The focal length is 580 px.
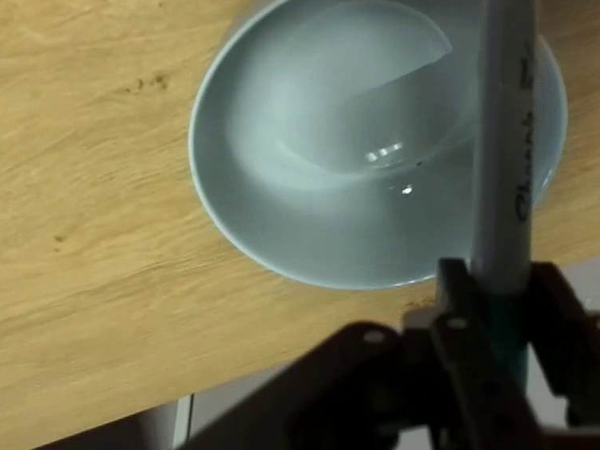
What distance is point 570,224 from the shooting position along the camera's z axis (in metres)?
0.404

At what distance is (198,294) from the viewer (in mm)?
437

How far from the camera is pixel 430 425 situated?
0.119 meters

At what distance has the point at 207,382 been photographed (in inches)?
20.02

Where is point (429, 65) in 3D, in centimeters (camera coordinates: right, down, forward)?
(7.2, -8.8, 31.8)

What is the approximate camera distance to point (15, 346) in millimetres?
464

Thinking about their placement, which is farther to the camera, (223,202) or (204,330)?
(204,330)

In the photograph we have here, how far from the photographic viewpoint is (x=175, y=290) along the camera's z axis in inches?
17.05

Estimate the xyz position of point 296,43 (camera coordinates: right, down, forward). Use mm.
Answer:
(-1, -94, 310)

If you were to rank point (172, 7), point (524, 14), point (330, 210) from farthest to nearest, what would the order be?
point (330, 210), point (172, 7), point (524, 14)

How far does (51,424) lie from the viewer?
1.751 feet

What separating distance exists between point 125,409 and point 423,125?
1.189 feet

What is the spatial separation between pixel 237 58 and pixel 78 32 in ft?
0.256

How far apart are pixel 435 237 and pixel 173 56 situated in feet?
0.569

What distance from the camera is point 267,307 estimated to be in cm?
45.1

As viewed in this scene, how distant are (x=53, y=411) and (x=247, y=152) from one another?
1.054 feet

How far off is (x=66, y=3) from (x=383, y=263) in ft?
0.677

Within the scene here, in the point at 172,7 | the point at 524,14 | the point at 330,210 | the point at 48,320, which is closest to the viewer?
the point at 524,14

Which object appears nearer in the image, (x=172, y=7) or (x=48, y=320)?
(x=172, y=7)

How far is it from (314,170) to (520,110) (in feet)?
0.734

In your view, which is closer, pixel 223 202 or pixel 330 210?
pixel 223 202

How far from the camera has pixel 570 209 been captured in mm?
395

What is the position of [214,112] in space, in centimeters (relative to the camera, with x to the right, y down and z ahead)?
(-4.2, -5.6, 30.5)
